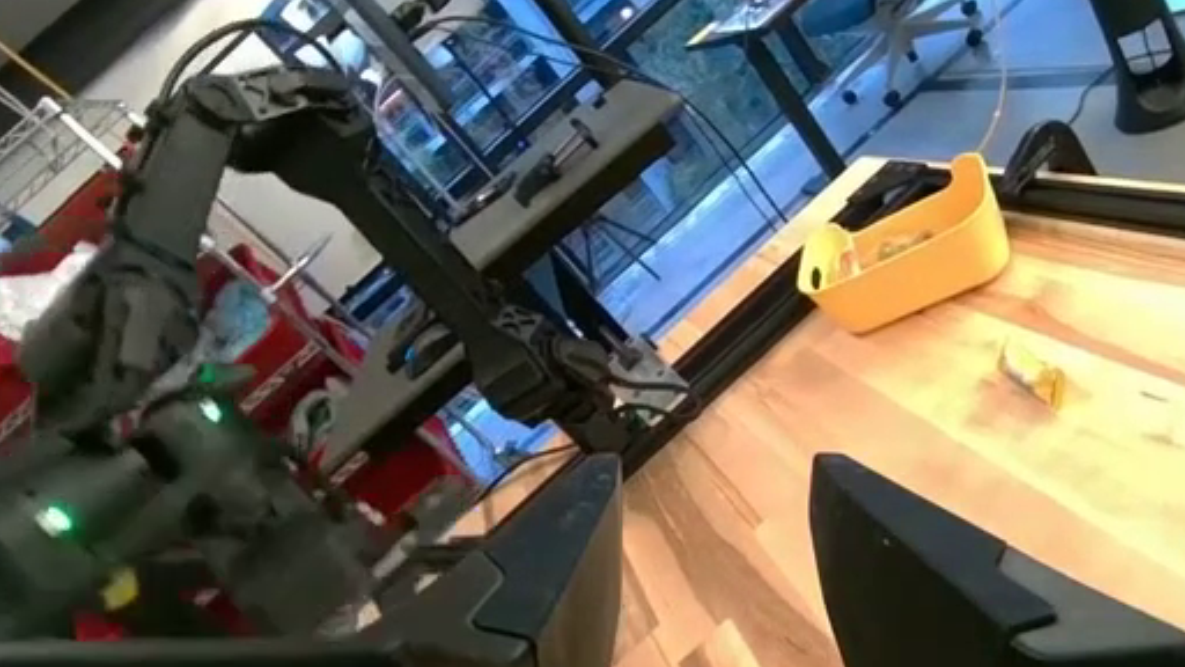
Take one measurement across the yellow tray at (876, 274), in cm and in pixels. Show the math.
Actual size ≈ 14.3 cm
Edges: (816, 300), (999, 205)
Size in the image = √((999 - 816)² + (300 - 205)²) = 206 px
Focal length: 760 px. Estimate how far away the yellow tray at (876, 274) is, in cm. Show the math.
Depth = focal length · actual size / size in the image = 760 · 14.3 / 206 = 52.8 cm
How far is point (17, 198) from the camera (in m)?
2.15
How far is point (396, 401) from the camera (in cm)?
114.1
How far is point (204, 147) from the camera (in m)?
0.45
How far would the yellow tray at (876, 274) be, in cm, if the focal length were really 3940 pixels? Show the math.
Depth = focal length · actual size / size in the image = 3940 · 14.3 / 206 = 273.5 cm
